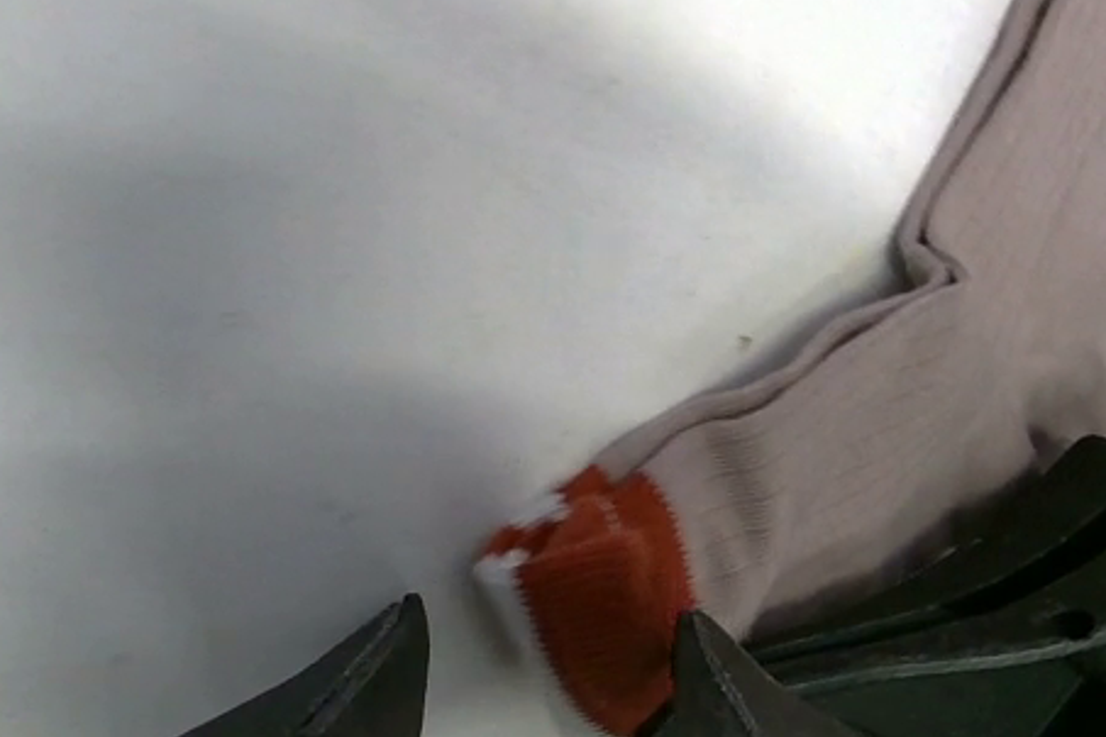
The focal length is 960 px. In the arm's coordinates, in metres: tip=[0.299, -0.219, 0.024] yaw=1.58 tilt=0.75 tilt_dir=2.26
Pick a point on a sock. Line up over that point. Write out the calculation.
Sock: pixel (770, 501)
Spot straight below the gripper: (534, 617)
Offset right in the picture: about 0.048 m
Offset up in the picture: about 0.009 m
Picture right, in the arm's axes = (cos(yaw), sin(yaw)) = (cos(1.58), sin(1.58)) = (-0.009, 1.000)
Picture up, in the arm's axes = (-sin(yaw), cos(yaw)) = (-1.000, -0.009)
Move = offset right * picture right + offset up * picture up = 0.048 * (-0.009, 1.000) + 0.009 * (-1.000, -0.009) = (-0.009, 0.048) m
Target = tip + move = (0.299, -0.219) + (-0.009, 0.048) = (0.290, -0.171) m
Distance to move = sqrt((-0.009)^2 + 0.048^2) = 0.049 m
Lined up to begin with (within 0.02 m)? 0.049 >= 0.02, so no
